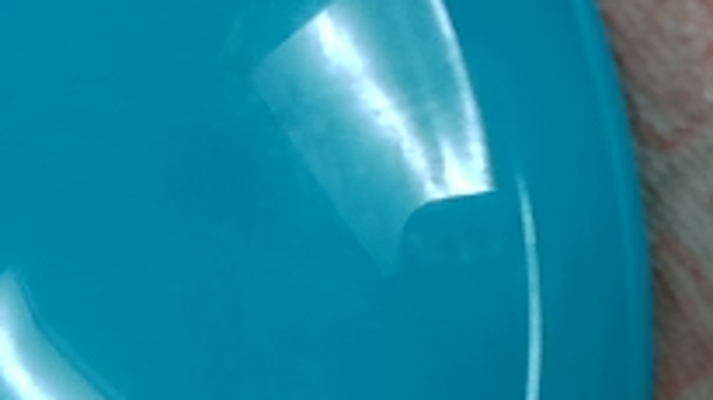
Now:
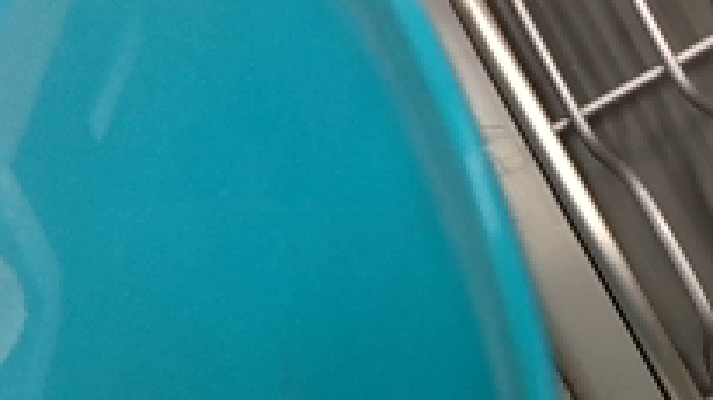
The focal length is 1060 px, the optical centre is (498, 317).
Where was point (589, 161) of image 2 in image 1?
out of view
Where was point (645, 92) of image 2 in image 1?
out of view
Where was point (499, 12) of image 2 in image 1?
out of view
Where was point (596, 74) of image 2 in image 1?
out of view
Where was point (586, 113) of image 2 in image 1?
out of view
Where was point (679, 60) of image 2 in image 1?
out of view
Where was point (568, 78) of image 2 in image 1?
out of view
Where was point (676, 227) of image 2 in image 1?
out of view
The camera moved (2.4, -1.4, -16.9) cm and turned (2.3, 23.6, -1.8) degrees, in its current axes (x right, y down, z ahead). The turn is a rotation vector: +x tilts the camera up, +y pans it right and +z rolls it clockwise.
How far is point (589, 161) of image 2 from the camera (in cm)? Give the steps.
In image 1: out of view, so can't triangulate
Depth by eye: about 32.3 cm
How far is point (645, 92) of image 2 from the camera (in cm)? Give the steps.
In image 1: out of view, so can't triangulate
Depth by eye: about 32.5 cm
